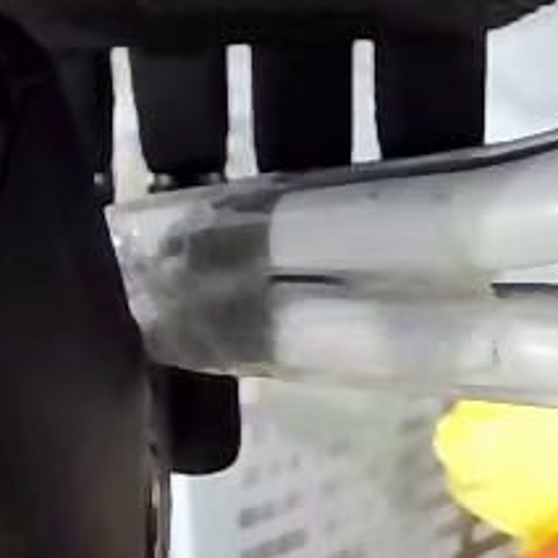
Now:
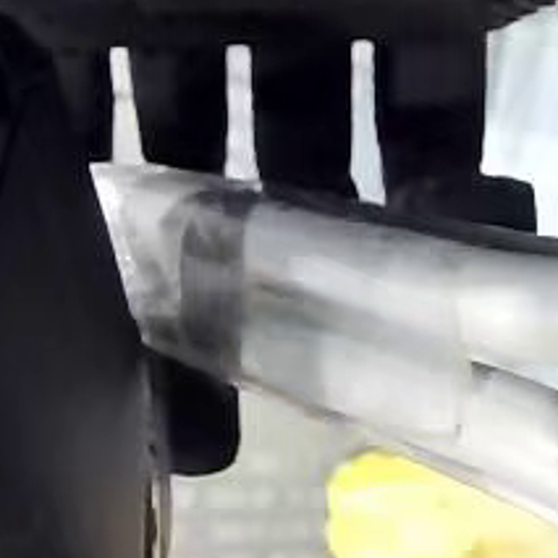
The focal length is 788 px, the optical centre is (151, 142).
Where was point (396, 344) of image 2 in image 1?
moved
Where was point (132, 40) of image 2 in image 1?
on the gripper
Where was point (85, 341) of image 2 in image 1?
on the gripper
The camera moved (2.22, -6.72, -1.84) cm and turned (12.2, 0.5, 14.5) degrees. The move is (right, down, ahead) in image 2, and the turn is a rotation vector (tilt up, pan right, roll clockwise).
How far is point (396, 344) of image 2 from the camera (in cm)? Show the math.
Match in image 1: it moved, so can't triangulate
Depth by eye ~ 8.2 cm
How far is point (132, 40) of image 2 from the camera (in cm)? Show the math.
Match in image 1: it moves with the camera, so can't triangulate
Depth by eye ~ 8.2 cm
